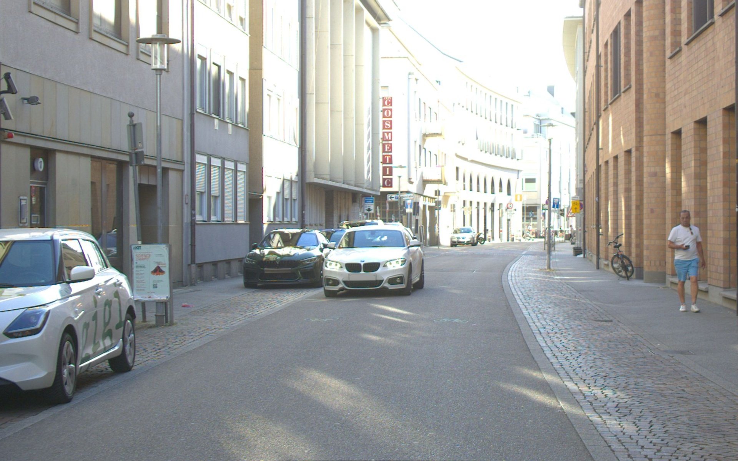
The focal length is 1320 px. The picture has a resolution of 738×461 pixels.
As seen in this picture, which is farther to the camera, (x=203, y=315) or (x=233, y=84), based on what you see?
(x=233, y=84)

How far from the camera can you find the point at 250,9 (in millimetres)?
36722

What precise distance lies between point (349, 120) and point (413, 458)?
47.2 metres

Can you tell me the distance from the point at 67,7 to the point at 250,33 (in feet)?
47.8

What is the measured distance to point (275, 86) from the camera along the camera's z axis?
1600 inches

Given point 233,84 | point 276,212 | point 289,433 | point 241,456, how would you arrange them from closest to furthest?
point 241,456 < point 289,433 < point 233,84 < point 276,212

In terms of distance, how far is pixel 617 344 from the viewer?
54.5ft

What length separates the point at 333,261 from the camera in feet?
85.9

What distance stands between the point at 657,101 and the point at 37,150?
16539 millimetres

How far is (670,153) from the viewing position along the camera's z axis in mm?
31608

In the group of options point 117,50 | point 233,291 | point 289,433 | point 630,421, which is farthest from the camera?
point 233,291

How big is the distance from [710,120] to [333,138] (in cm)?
2671

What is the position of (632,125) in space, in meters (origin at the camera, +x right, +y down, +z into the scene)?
(7.59, -2.86, 37.63)

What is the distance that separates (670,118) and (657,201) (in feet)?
11.0

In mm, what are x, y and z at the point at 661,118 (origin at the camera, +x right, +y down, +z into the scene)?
(7113, -2568, 31791)

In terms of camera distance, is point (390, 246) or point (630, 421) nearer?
point (630, 421)

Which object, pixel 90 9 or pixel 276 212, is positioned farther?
pixel 276 212

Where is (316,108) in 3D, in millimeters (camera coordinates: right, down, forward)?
(-1788, -4204, 47621)

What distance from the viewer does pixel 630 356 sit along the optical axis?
1504 centimetres

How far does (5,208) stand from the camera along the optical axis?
64.4 ft

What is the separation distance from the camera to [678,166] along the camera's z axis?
31508 millimetres

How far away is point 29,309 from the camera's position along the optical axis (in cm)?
1066

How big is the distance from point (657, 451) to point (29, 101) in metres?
14.3
